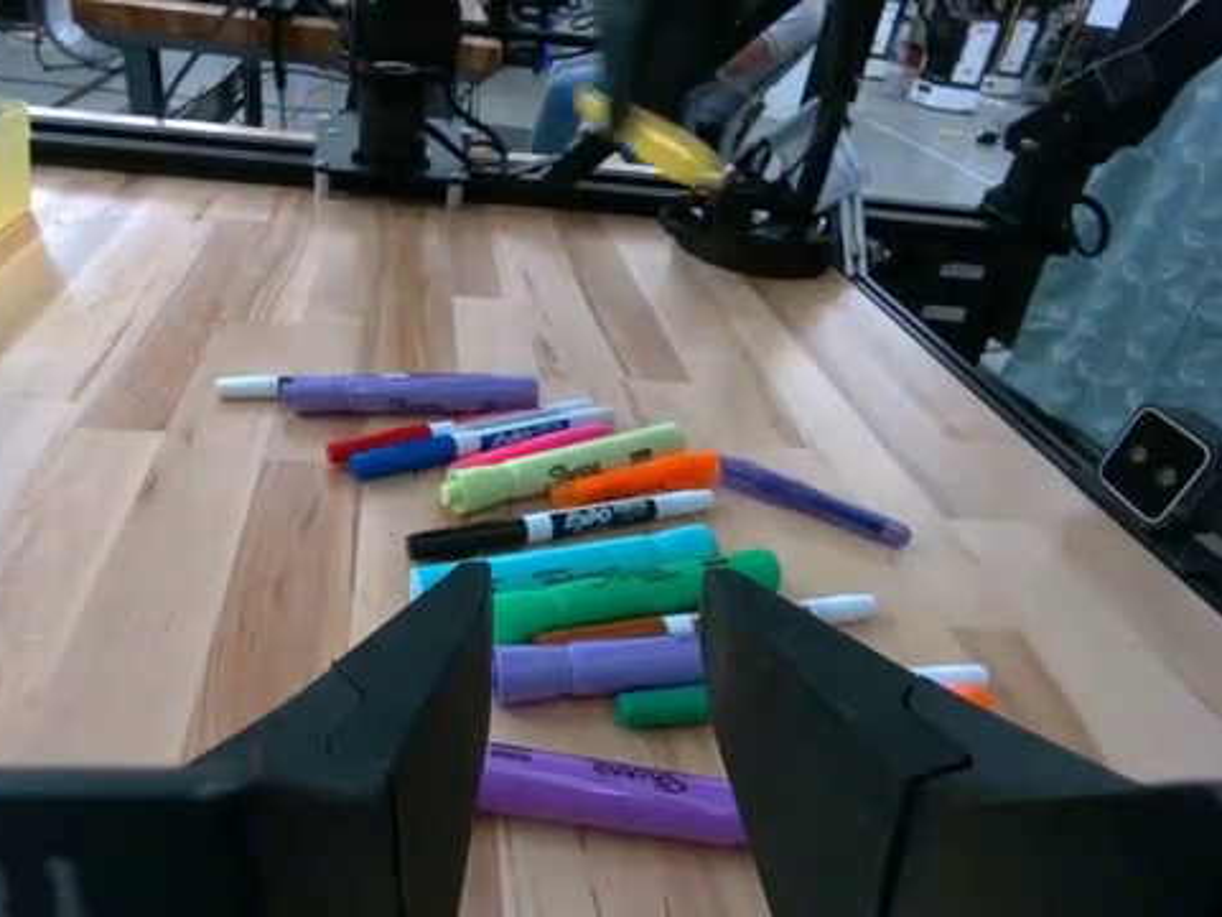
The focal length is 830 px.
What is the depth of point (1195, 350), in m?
2.369
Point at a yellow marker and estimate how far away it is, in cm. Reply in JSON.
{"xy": [647, 128], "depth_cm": 28.3}
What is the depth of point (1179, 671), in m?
0.319
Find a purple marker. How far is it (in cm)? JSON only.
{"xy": [540, 785], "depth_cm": 22.9}
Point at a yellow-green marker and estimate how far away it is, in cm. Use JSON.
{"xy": [490, 485], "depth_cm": 34.9}
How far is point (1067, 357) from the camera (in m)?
2.782
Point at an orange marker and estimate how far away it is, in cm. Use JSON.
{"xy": [688, 469], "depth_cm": 38.2}
